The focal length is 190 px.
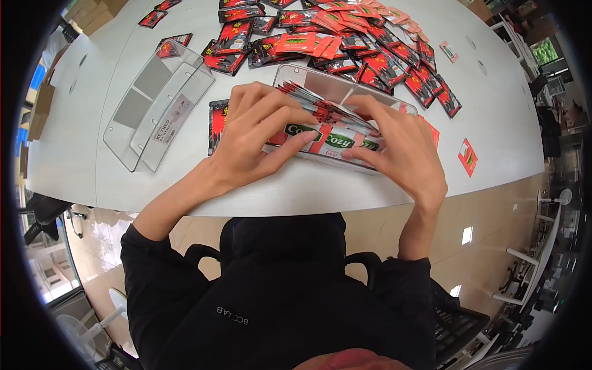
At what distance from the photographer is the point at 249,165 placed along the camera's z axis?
7.51 inches

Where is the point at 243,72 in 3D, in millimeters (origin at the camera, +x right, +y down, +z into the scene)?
(-109, -176, 291)

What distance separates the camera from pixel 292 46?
269 mm

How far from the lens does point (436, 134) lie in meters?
0.33

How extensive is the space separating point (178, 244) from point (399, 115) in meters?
1.21

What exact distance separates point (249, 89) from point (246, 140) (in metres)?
0.05

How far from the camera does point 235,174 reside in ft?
0.66

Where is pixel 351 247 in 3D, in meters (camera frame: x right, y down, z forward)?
(0.291, 0.482, 1.110)

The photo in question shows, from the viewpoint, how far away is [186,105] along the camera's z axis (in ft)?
0.81

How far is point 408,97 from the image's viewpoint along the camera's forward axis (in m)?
0.33

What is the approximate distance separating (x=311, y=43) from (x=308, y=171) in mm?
222

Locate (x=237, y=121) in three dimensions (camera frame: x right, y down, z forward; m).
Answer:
(-0.065, -0.048, 0.170)

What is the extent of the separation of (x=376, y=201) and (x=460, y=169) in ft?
0.85

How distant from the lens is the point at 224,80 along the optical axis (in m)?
0.28

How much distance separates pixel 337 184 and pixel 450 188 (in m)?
0.29

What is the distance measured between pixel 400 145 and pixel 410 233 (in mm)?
178

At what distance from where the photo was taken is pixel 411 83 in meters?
0.33

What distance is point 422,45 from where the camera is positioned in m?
0.32
